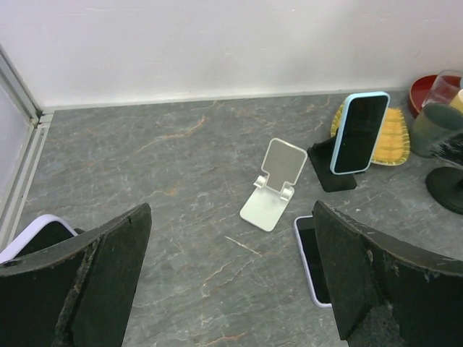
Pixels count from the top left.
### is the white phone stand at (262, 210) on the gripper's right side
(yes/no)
yes

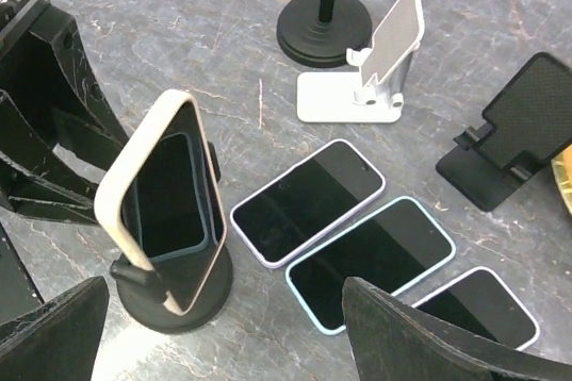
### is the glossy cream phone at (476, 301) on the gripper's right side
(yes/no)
yes

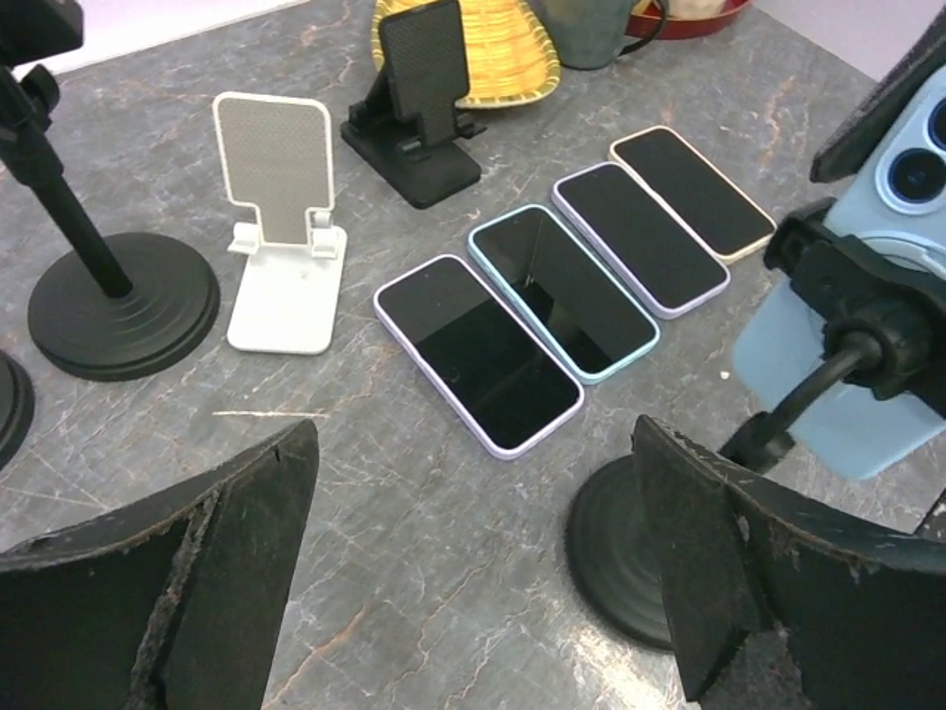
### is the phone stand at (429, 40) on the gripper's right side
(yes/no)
no

